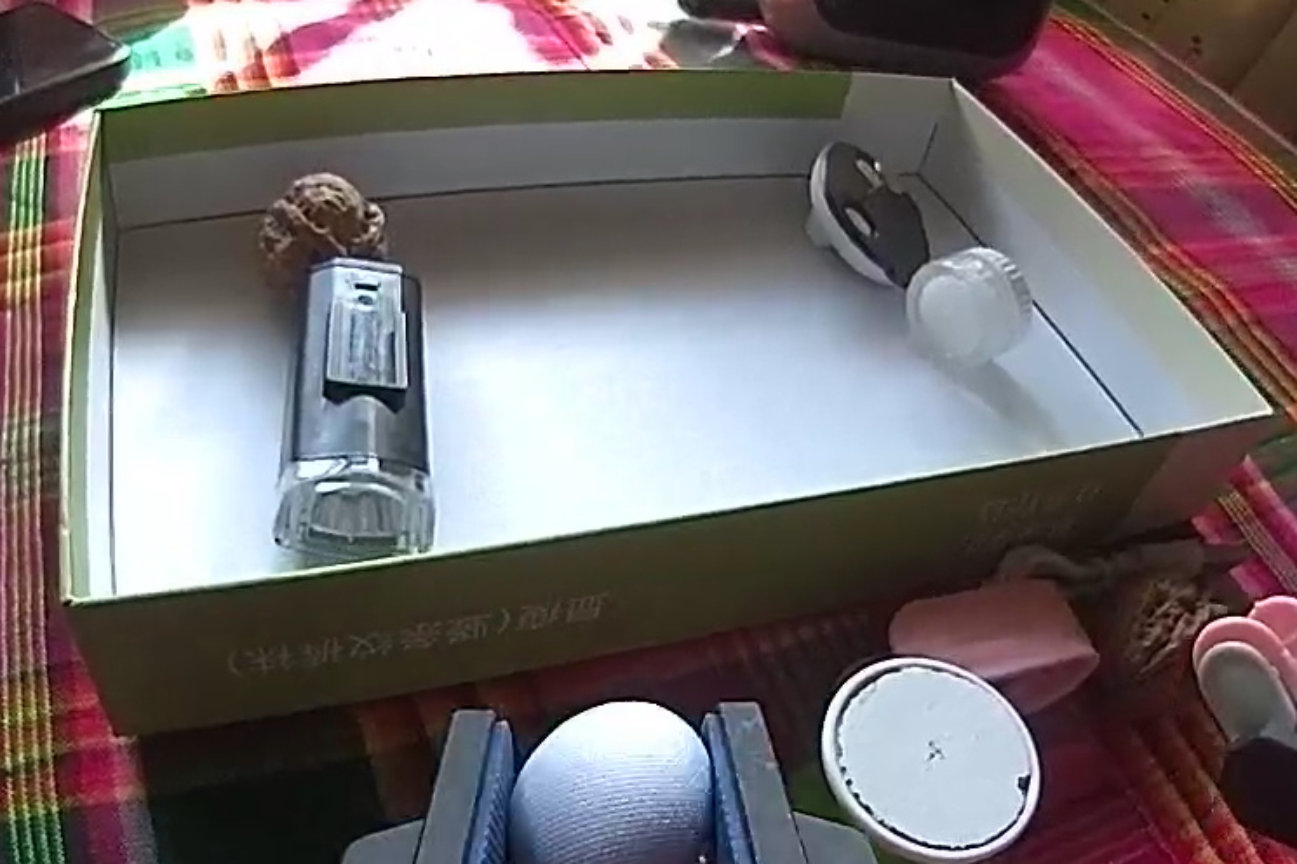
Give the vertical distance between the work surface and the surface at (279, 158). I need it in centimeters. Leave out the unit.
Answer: 1.8
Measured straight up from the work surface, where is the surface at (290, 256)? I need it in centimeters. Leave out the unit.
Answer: 2.0
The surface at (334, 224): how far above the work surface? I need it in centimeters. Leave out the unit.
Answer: 2.6
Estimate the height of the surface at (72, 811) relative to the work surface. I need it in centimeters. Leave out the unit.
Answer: 0.0
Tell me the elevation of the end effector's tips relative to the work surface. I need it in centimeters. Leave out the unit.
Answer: 3.8
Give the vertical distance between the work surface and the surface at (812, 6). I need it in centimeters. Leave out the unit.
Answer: 2.5
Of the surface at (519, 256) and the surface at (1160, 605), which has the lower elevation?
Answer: surface at (519, 256)
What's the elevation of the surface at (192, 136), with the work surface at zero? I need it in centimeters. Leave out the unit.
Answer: 2.7
